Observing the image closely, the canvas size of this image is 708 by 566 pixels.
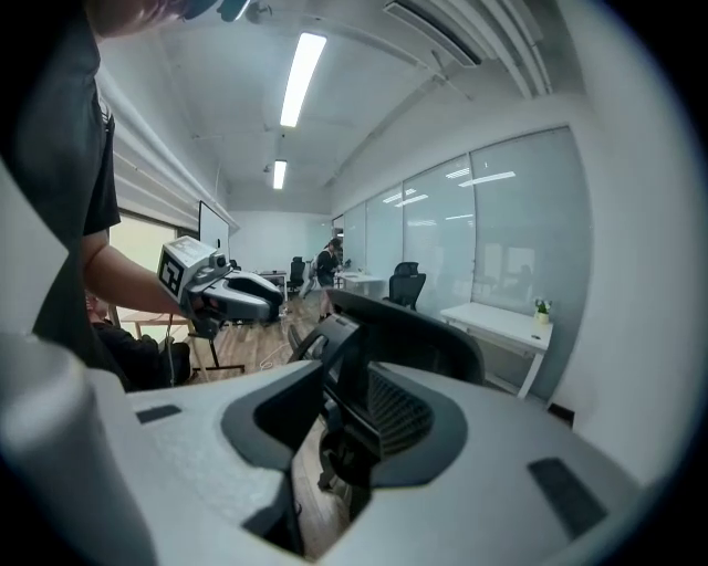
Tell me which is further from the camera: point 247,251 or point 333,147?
point 247,251

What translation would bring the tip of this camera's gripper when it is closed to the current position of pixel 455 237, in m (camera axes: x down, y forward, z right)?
(-0.566, 1.625, 1.193)

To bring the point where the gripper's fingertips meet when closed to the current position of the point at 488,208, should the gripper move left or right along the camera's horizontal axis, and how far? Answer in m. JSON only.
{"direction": "right", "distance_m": 1.375}

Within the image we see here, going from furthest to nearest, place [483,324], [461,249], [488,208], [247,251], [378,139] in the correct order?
1. [247,251]
2. [378,139]
3. [461,249]
4. [488,208]
5. [483,324]

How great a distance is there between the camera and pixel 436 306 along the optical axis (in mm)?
2041

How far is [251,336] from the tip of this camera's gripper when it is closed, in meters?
2.86

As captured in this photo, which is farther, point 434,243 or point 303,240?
point 303,240

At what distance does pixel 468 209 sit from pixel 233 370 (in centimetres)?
315.6

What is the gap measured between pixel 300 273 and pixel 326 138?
348.0cm

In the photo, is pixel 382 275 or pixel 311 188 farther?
pixel 311 188

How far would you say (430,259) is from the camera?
6.808ft

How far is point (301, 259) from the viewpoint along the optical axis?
483.8cm

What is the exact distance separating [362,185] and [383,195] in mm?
871

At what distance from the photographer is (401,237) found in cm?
255.0

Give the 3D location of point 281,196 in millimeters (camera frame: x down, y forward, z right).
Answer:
(-2500, 4384, -2095)

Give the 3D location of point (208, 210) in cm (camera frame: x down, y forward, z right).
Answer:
(-73.8, 134.5, -150.6)

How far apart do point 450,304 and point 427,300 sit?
0.36m

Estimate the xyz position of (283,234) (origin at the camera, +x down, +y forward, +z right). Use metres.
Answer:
(-1.369, 4.632, -2.040)

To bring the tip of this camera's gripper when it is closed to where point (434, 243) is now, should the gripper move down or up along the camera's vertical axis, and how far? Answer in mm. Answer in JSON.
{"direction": "up", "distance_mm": 538}

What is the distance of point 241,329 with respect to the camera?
2.53 meters

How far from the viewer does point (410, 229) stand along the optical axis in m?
2.34

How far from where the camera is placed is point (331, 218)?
16.667 ft

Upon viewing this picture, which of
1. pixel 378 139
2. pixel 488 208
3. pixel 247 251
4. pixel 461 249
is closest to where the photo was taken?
pixel 488 208

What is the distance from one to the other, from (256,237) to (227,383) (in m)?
5.24

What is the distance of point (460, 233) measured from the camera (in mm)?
1659

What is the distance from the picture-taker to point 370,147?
2973 mm

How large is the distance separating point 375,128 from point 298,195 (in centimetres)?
294.1
